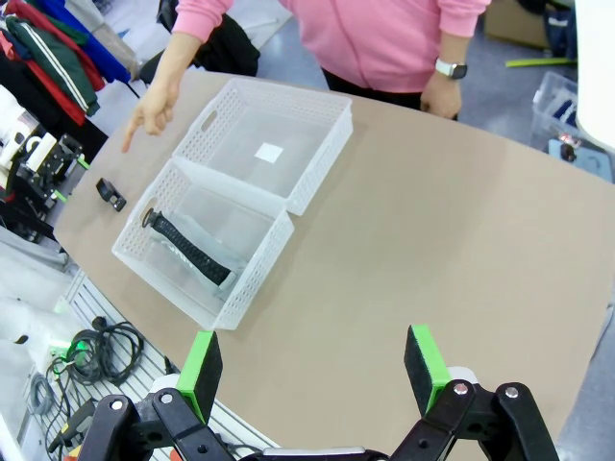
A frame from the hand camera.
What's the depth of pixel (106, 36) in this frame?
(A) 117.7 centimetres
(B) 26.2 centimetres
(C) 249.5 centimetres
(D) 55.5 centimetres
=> (C) 249.5 centimetres
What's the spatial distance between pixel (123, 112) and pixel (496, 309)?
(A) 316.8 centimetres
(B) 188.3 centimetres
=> (A) 316.8 centimetres
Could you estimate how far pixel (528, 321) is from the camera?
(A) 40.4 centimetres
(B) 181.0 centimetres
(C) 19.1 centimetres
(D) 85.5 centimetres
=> (A) 40.4 centimetres
